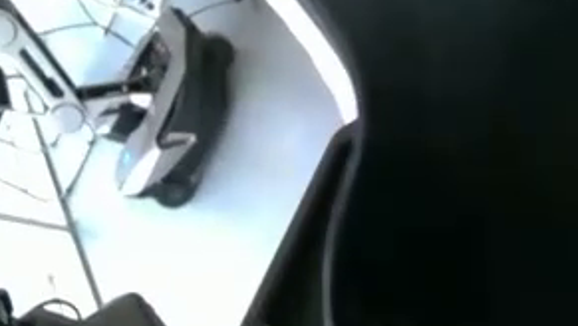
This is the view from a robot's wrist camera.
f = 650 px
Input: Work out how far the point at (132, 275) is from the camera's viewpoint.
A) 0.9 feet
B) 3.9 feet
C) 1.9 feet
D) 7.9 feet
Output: D
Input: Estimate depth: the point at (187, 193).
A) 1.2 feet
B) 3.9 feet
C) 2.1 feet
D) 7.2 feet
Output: D
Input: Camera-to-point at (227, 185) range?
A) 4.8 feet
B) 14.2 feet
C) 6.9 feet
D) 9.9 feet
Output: C
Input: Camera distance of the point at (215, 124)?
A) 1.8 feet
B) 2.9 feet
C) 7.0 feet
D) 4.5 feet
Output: C
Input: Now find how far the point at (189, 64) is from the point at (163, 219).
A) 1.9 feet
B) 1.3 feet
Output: A
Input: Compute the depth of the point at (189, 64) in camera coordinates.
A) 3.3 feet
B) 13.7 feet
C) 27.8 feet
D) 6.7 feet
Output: D
